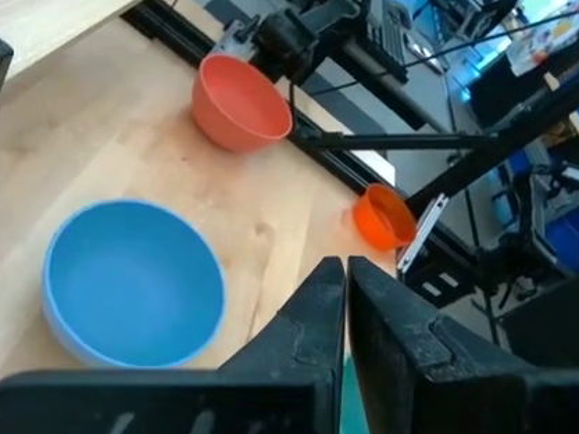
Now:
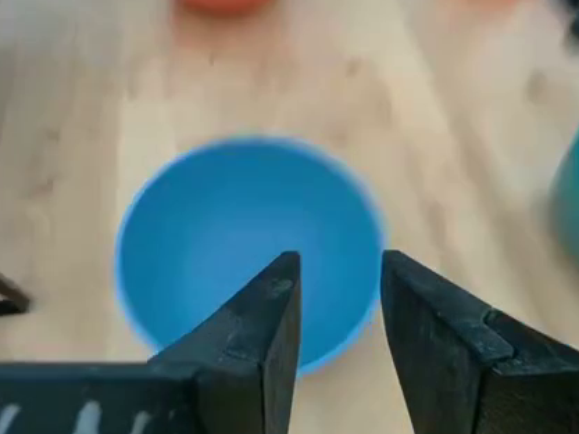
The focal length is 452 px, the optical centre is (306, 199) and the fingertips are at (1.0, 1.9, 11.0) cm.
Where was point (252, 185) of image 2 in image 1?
[160, 246]
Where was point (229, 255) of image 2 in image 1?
[111, 280]
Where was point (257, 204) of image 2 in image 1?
[153, 260]
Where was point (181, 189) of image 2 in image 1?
[119, 219]
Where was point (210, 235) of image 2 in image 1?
[110, 258]
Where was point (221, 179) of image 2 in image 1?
[146, 230]
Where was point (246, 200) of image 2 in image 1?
[149, 253]
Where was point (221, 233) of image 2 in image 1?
[117, 263]
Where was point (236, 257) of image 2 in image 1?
[115, 284]
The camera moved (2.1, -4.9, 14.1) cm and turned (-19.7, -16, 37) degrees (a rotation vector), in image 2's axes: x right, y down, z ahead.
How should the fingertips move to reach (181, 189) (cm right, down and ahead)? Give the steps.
Same point in image 1: (119, 219)
Lens distortion: small
With the camera's turn undone = (119, 219) rotated by (19.7, 16, -37) degrees = (245, 139)
Shift in x = 245 − 181 = 64 px
Pixels from centre = 245 − 306 = -61 px
Depth = (focal length × move right − pixels from centre × move ahead) ÷ shift = (452 × 2.1 − (-61) × 14.1) ÷ 64 = (949.2 − (-860.1)) ÷ 64 = 1809.3 ÷ 64 = 28.3 cm
Right of the camera = (x − centre x) × depth ÷ focal length = (181 − 306) × 28.3 ÷ 452 = -7.8 cm
Down from the camera = (y − centre y) × depth ÷ focal length = (189 − 199) × 28.3 ÷ 452 = -0.6 cm
Offset = (right, down, depth) − fingertips = (-7.8, -0.6, 28.3) − (1.0, 1.9, 11.0) = (-8.8, -2.5, 17.3) cm
Between the fingers? no
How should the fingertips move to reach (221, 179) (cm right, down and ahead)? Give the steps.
Same point in image 1: (146, 230)
Lens distortion: small
With the camera's turn undone = (146, 230) rotated by (19.7, 16, -37) degrees = (271, 132)
Shift in x = 271 − 221 = 50 px
Pixels from centre = 271 − 306 = -35 px
Depth = (focal length × move right − pixels from centre × move ahead) ÷ shift = (452 × 2.1 − (-35) × 14.1) ÷ 50 = (949.2 − (-493.5)) ÷ 50 = 1442.7 ÷ 50 = 28.9 cm
Right of the camera = (x − centre x) × depth ÷ focal length = (221 − 306) × 28.9 ÷ 452 = -5.4 cm
Down from the camera = (y − centre y) × depth ÷ focal length = (179 − 199) × 28.9 ÷ 452 = -1.3 cm
Offset = (right, down, depth) − fingertips = (-5.4, -1.3, 28.9) − (1.0, 1.9, 11.0) = (-6.4, -3.2, 17.9) cm
Between the fingers? no
